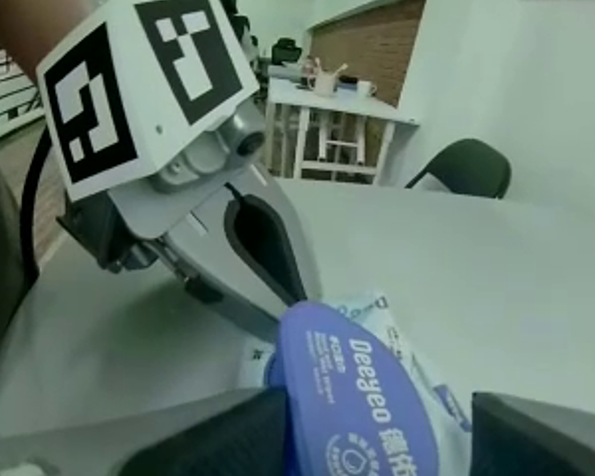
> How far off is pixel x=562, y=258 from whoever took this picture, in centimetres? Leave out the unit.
30.4
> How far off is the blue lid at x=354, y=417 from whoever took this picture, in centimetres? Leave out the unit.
11.8
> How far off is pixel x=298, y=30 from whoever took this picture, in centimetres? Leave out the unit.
445.2
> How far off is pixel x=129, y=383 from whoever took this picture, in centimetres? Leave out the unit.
16.5
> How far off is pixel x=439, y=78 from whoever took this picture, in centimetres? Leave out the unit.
93.0
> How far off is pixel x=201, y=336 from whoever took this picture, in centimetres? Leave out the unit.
19.8
